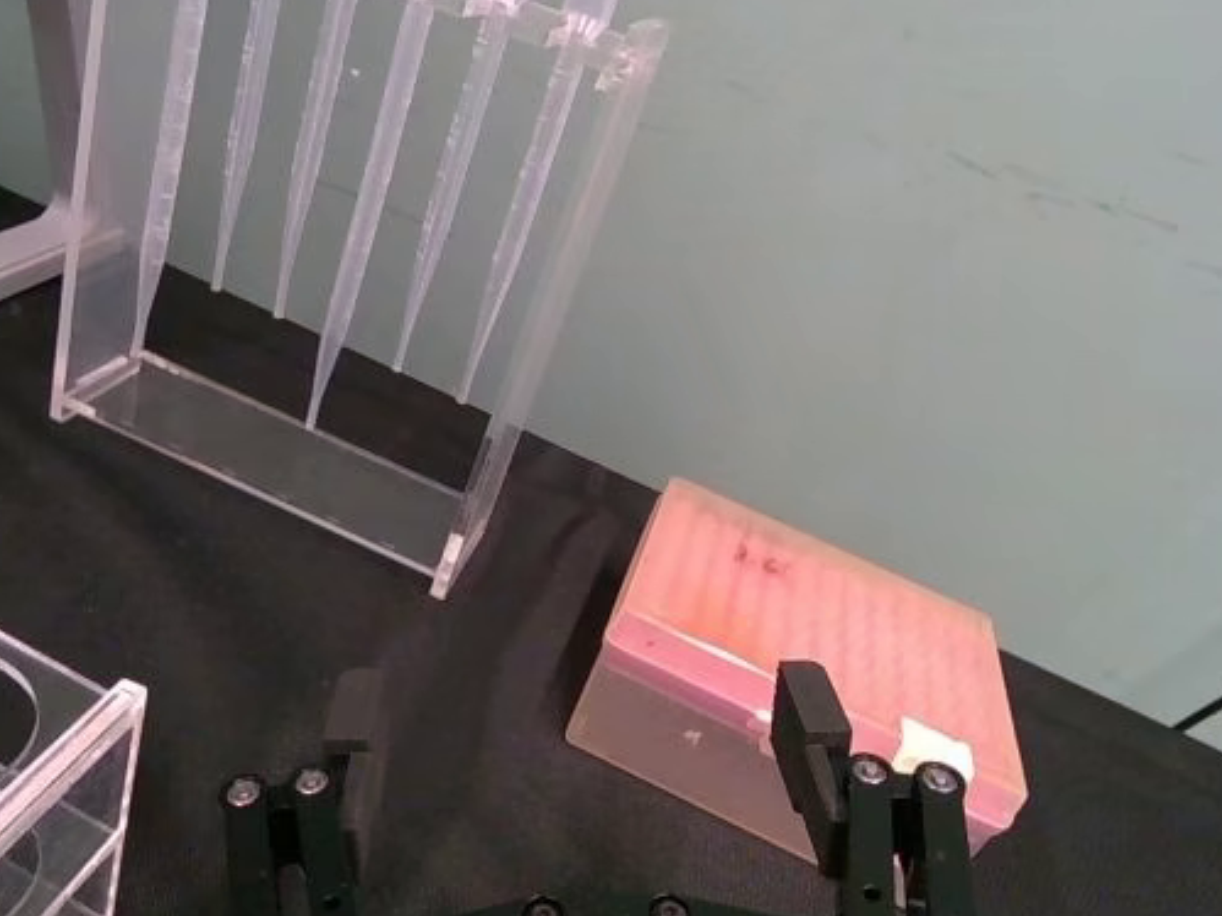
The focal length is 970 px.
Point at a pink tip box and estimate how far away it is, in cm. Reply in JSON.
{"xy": [733, 591], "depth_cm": 28.3}
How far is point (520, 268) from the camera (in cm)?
31.0
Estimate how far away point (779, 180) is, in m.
0.642
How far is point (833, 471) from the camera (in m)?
0.719
